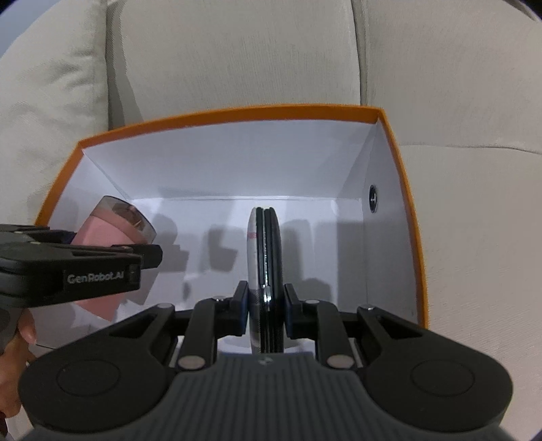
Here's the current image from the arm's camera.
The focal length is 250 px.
Question: Out of the spot at <471, 267> and the beige sofa seat located at <475, 203>, which one is the farther away?
Answer: The beige sofa seat located at <475, 203>

Question: What depth does the camera see the spot at <327, 200> at? Roughly is fine.
Answer: 25 centimetres

Question: What's the depth of the spot at <108, 222> in this frame? Roughly is fine.
Answer: 16 centimetres

Question: Judge whether the spot at <166, 215> lies more than 16 centimetres away from the camera.
Answer: Yes

Question: Need the camera-distance difference: the spot at <351, 99> minus the spot at <60, 274>. Roughly is fine.
Answer: 20 centimetres

